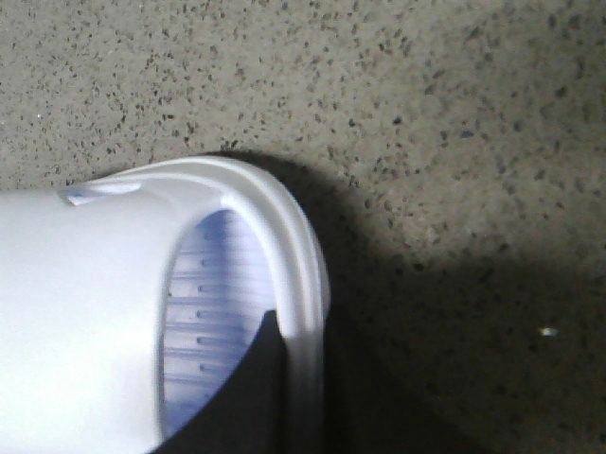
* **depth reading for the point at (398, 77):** 131 millimetres.
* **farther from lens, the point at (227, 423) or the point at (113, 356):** The point at (113, 356).
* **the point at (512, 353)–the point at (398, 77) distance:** 79 millimetres.
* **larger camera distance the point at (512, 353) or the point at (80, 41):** The point at (80, 41).
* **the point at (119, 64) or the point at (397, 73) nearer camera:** The point at (397, 73).
